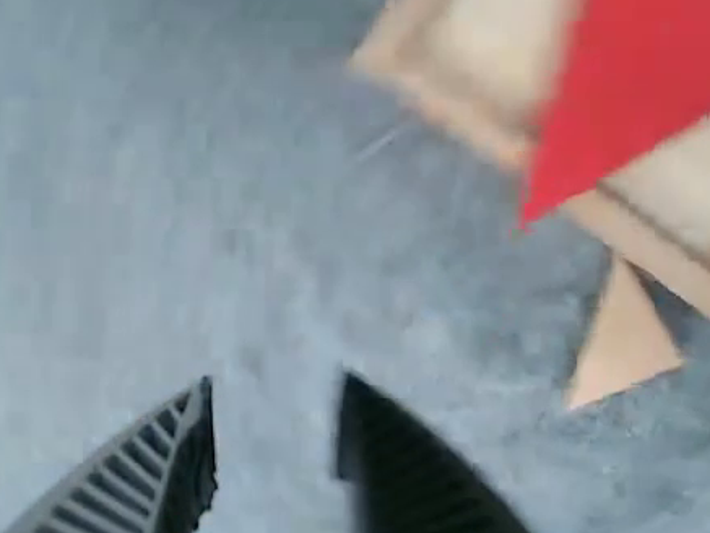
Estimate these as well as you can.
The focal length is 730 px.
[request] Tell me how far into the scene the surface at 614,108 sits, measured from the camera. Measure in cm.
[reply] 19.8cm
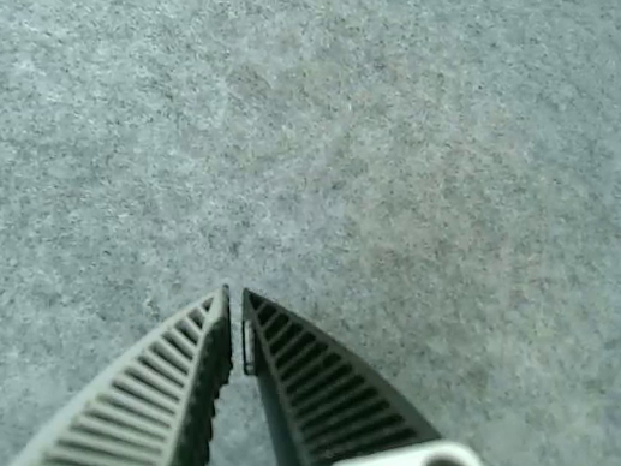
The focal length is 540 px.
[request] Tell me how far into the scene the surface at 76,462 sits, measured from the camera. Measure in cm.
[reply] 7.9cm
